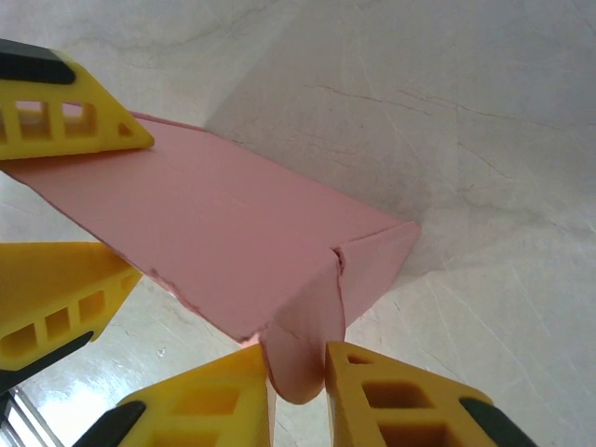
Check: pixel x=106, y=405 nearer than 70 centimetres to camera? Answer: Yes.
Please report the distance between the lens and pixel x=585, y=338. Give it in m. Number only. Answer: 0.154
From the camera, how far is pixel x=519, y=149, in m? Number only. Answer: 0.162
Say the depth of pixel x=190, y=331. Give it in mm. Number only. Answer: 260
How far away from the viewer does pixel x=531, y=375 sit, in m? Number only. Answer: 0.164
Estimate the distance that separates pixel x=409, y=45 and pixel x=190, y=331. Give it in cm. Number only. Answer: 22.6
